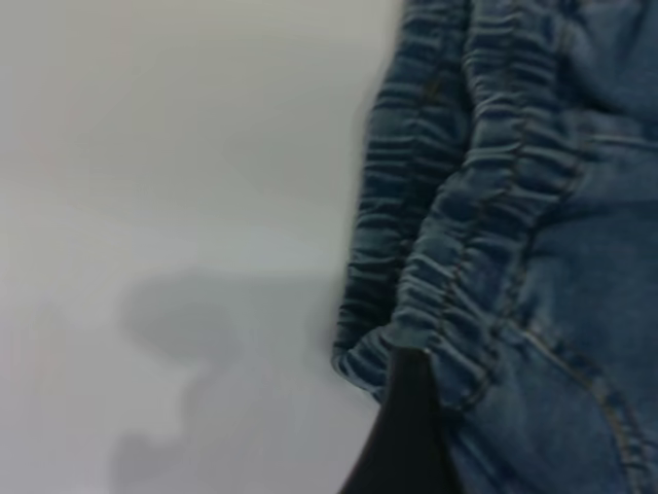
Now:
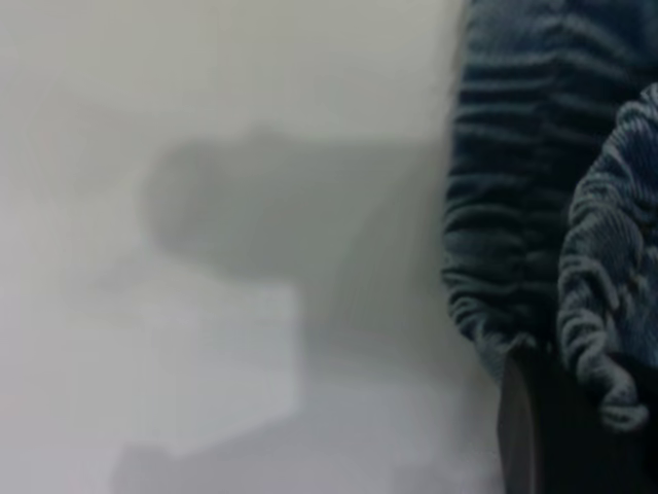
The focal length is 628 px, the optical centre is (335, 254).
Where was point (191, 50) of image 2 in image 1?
[210, 124]
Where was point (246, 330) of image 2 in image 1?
[237, 291]
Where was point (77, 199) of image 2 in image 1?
[138, 208]
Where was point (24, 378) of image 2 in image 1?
[98, 316]
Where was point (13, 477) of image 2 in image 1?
[87, 379]
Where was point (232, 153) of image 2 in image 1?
[233, 184]
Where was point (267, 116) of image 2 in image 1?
[254, 163]
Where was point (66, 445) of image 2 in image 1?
[122, 359]
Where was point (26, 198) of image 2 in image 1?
[106, 207]
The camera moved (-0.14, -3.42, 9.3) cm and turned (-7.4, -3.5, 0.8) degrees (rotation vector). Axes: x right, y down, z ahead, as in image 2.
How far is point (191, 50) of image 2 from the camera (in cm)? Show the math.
Same point in image 1: (210, 124)
Lens distortion: small
Corrected for the turn = (210, 124) rotated by (7.4, 3.5, -0.8) degrees = (243, 40)
Disparity in x = 243 - 191 = 52 px
Pixels from centre = 243 - 335 = -92 px
Depth = (focal length · move right - pixels from centre · move ahead) / disparity = (628 · (-0.14) - (-92) · 9.3) / 52 = (-87.92 - (-855.6)) / 52 = 767.68 / 52 = 14.8 cm
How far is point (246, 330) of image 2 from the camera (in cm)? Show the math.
Same point in image 1: (237, 291)
Lens distortion: small
Corrected for the turn = (237, 291) rotated by (7.4, 3.5, -0.8) degrees = (276, 211)
Disparity in y = 211 - 330 = -119 px
Pixels from centre = 211 - 254 = -43 px
Depth = (focal length · move down - pixels from centre · move ahead) / disparity = (628 · (-3.42) - (-43) · 9.3) / (-119) = (-2147.76 - (-399.9)) / (-119) = -1747.86 / (-119) = 14.7 cm
